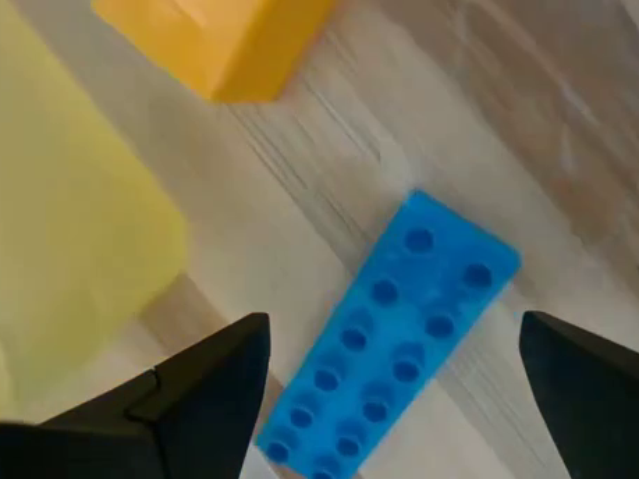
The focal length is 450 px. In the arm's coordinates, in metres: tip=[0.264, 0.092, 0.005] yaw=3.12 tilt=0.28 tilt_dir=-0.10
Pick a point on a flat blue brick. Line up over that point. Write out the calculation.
Flat blue brick: at (393, 341)
Going straight down, the gripper lands at: (406, 322)
Offset right in the picture ≈ -0.004 m
Offset up in the picture ≈ -0.005 m
Picture right, in the arm's axes = (cos(yaw), sin(yaw)) = (cos(3.12), sin(3.12)) = (-1.000, 0.022)
Picture up, in the arm's axes = (-sin(yaw), cos(yaw)) = (-0.022, -1.000)
Move = offset right × picture right + offset up × picture up = -0.004 × (-1.000, 0.022) + (-0.005) × (-0.022, -1.000) = (0.004, 0.005) m
Target = tip + move = (0.264, 0.092) + (0.004, 0.005) = (0.268, 0.097) m
Length of the move = √(0.004² + 0.005²) = 0.006 m
Lined up to begin with (within 0.02 m)? 0.006 < 0.02, so yes
